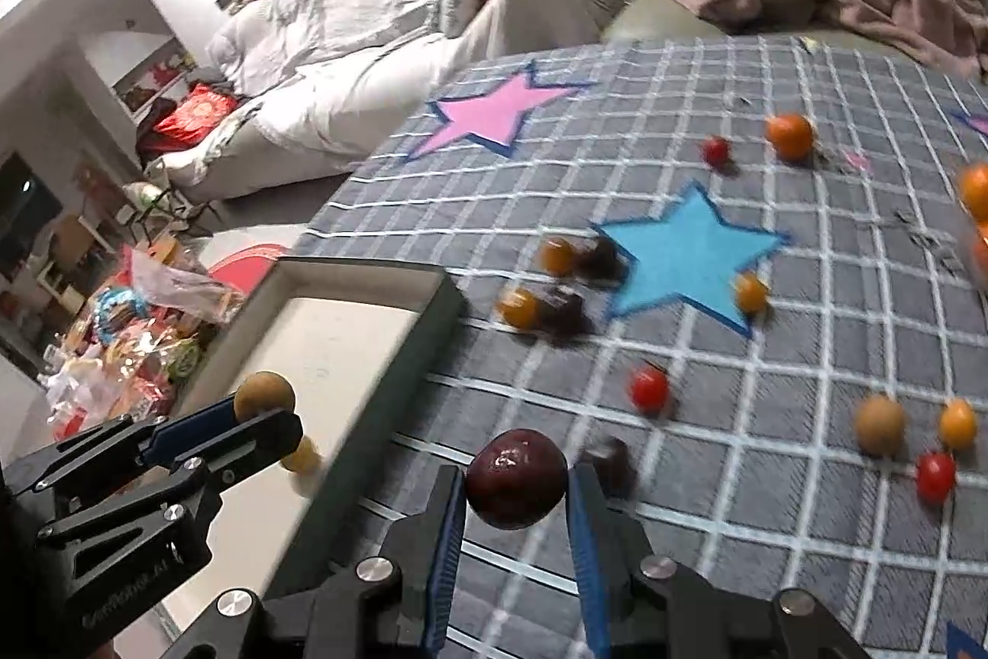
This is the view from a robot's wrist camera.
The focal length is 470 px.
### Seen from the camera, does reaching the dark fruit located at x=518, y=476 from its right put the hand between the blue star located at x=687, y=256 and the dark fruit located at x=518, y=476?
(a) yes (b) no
a

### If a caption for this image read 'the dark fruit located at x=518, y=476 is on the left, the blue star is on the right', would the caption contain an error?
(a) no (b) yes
a

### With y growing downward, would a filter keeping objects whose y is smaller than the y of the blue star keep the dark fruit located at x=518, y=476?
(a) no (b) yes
a

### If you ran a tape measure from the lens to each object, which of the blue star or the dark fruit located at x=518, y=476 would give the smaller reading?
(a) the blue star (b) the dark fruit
b

